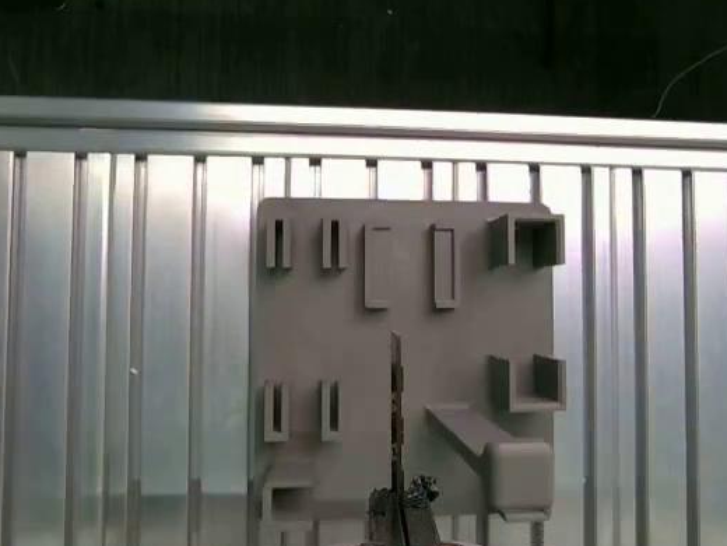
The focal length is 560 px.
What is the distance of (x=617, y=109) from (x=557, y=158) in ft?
3.362

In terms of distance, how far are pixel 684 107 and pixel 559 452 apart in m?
1.215

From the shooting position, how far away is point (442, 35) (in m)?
1.241

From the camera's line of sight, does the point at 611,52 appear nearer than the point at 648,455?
No

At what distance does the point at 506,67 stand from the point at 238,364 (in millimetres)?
1101

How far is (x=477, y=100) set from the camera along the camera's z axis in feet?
4.067

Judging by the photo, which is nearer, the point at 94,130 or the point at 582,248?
the point at 94,130

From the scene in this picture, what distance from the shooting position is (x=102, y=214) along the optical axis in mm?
372

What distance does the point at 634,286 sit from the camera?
15.93 inches

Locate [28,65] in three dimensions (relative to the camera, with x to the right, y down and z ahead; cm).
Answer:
(-70.0, -43.5, 115.2)

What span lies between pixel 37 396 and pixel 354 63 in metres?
1.026

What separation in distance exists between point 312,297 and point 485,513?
191 millimetres

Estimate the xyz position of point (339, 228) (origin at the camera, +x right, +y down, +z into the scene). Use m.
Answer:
(-0.016, -0.028, 0.357)

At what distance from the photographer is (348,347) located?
0.376 meters

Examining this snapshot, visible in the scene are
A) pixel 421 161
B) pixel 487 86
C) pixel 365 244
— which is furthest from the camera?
pixel 487 86

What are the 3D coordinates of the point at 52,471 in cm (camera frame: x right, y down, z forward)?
(-20.6, 13.1, 36.1)

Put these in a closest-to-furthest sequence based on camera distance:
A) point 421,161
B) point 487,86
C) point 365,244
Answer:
1. point 365,244
2. point 421,161
3. point 487,86

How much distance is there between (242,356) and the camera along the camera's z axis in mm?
375

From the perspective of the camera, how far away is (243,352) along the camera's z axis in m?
0.375

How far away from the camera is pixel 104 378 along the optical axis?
36.7 cm

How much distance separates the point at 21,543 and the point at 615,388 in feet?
1.378

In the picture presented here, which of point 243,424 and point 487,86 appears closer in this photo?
point 243,424

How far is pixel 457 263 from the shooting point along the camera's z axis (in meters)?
0.374
